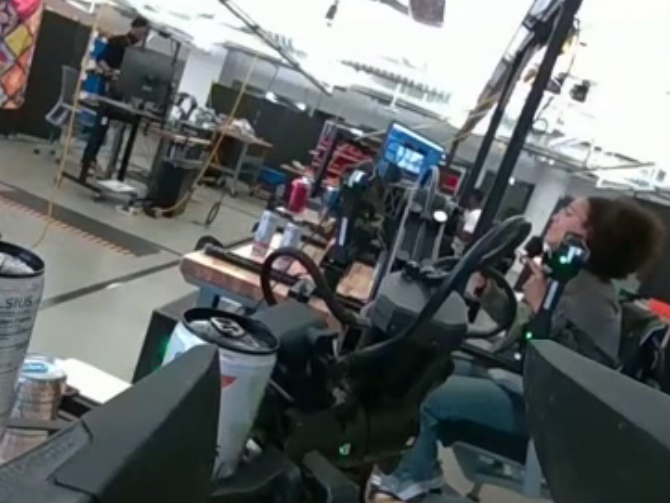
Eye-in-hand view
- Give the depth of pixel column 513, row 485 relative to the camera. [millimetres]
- 1996mm
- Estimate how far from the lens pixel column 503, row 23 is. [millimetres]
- 5027mm
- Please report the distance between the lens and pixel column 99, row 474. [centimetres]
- 6.1cm
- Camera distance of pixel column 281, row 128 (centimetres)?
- 544.8cm
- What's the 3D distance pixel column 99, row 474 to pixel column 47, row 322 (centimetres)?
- 324.6cm
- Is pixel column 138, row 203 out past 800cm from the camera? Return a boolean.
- false
